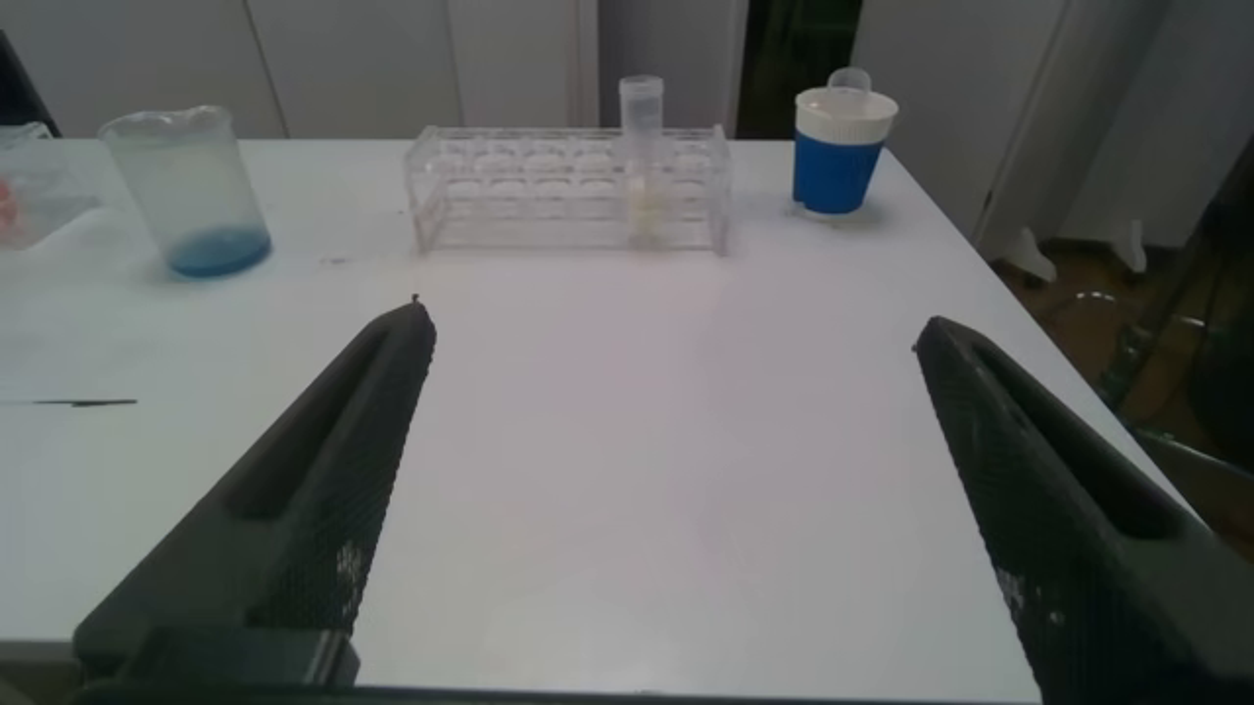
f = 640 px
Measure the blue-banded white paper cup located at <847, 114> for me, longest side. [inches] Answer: 4.4
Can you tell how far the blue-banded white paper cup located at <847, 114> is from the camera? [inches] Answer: 19.0
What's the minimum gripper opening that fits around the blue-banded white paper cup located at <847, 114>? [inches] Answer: 2.6
